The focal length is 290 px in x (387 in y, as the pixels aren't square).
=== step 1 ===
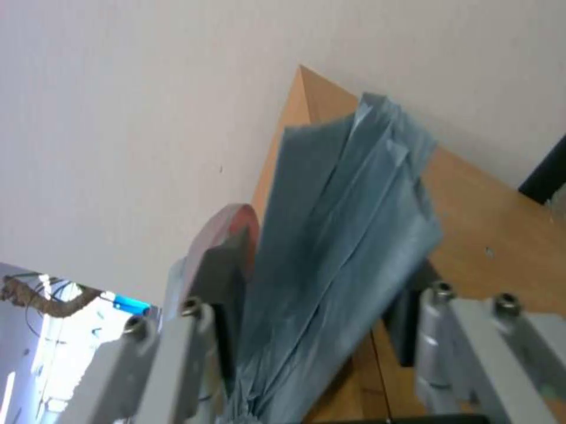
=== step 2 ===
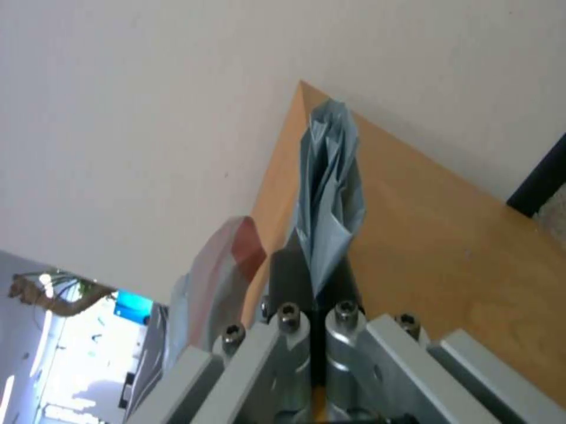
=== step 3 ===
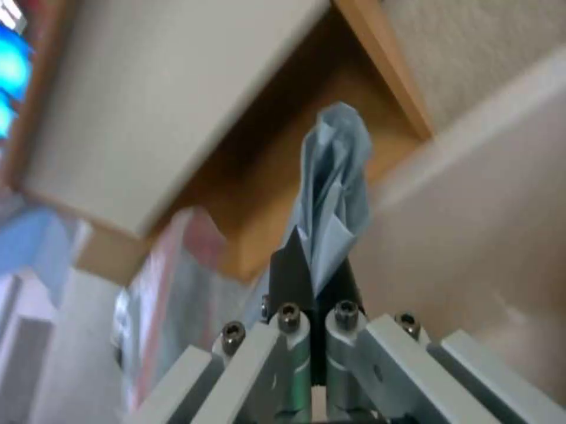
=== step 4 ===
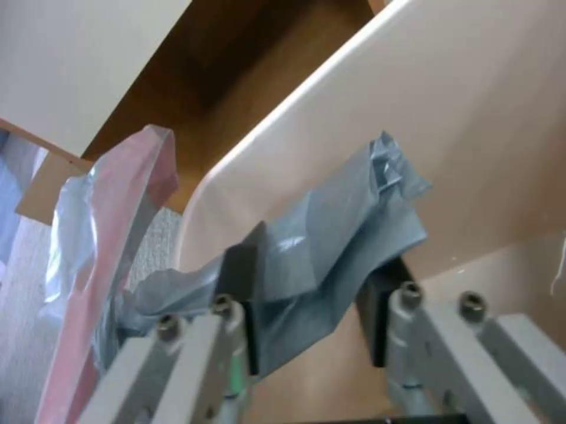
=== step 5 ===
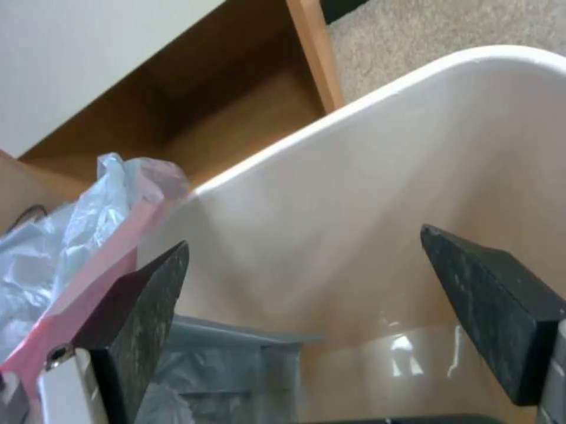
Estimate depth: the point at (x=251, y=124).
537 millimeters
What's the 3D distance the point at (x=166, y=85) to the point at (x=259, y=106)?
268 millimeters
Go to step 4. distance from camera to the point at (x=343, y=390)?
382 millimeters
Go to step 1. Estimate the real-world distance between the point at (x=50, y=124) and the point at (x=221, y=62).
232 millimeters
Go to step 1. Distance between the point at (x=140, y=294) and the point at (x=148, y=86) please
303 millimeters
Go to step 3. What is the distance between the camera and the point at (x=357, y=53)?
552 millimeters
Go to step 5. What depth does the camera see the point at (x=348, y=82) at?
592 millimeters
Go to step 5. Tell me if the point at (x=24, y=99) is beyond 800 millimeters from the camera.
no
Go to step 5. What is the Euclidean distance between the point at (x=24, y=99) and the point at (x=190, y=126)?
316 millimeters
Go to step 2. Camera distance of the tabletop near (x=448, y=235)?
250 millimeters
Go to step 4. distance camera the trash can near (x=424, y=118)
205 millimeters
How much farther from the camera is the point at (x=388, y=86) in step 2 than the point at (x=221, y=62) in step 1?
52 millimeters
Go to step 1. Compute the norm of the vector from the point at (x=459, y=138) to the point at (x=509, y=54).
93 millimeters
